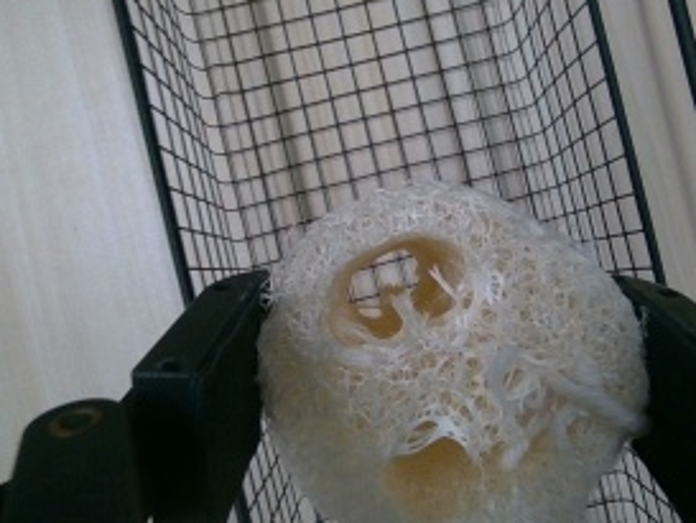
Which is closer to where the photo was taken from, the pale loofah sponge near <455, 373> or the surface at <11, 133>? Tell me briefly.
The pale loofah sponge near <455, 373>, I think.
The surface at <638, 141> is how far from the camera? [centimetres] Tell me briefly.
Maybe 24.2 cm.
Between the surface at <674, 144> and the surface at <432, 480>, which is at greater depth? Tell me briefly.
The surface at <674, 144> is further away.
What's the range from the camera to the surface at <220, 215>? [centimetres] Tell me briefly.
Somewhere near 25.4 cm.
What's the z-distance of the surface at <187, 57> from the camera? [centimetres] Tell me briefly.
Close to 25.6 cm.
